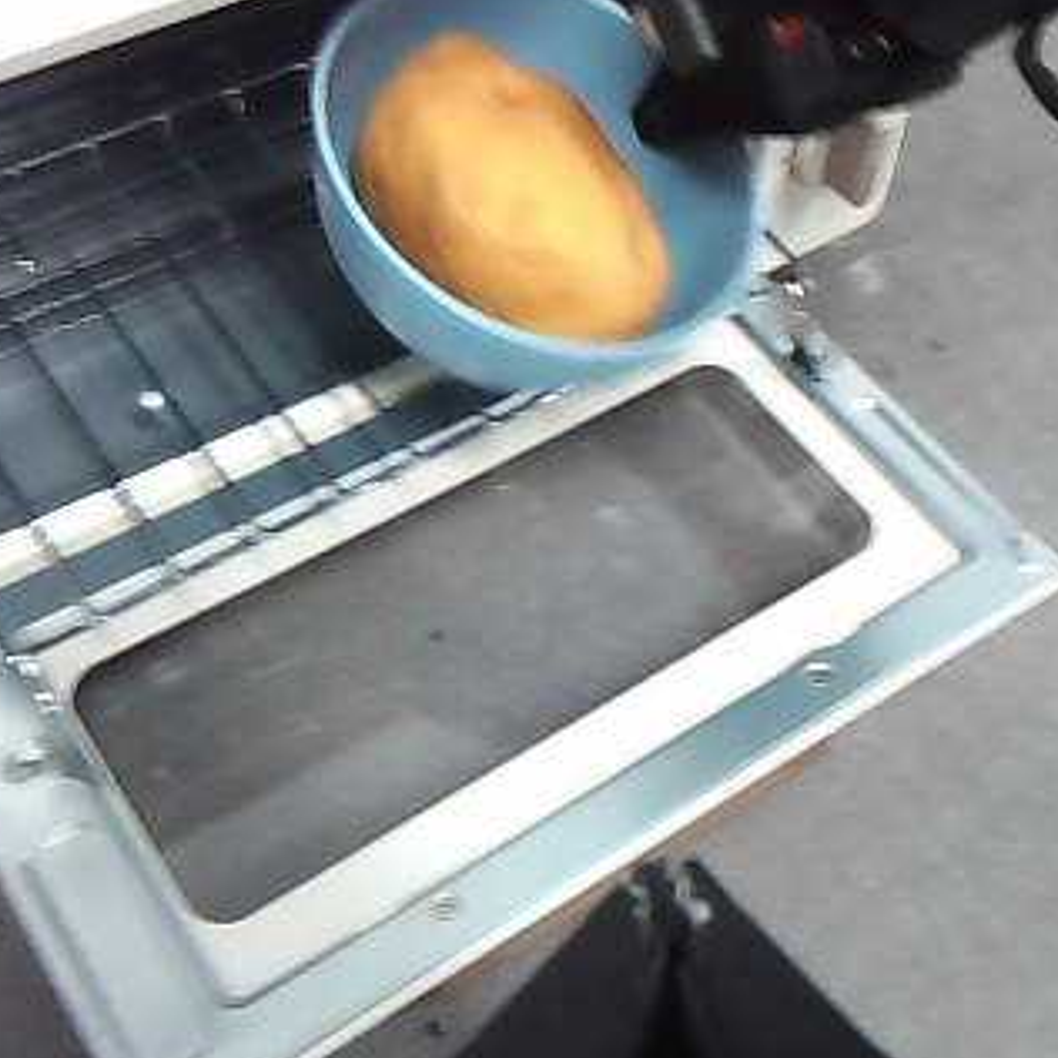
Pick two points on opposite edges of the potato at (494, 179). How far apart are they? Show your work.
Actual span ≈ 9.3 cm
Edges: (380, 94), (661, 305)
Apparent span = sqrt((661 - 380)^2 + (305 - 94)^2) = 351 px
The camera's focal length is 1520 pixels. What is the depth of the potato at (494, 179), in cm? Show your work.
Depth = focal length * actual span / apparent span = 1520 * 9.3 / 351 = 40.3 cm
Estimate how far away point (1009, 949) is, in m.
0.424
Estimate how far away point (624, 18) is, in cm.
41.8
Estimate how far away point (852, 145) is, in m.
0.479
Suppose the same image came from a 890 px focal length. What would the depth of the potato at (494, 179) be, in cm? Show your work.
Depth = focal length * actual span / apparent span = 890 * 9.3 / 351 = 23.6 cm
